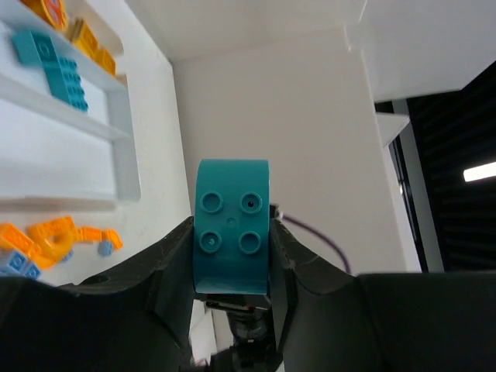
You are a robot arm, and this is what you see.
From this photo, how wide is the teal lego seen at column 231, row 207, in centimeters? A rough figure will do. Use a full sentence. The span of the teal lego seen at column 231, row 207 from edge to edge is 3 cm.
